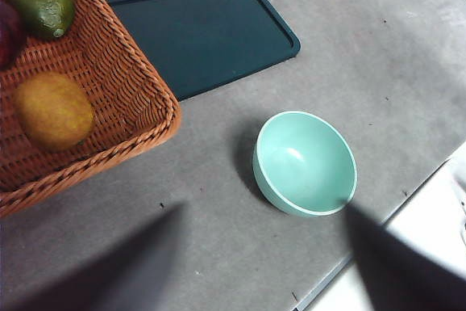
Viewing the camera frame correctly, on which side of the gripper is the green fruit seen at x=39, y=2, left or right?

left

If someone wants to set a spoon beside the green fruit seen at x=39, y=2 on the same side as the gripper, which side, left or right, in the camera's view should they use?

right

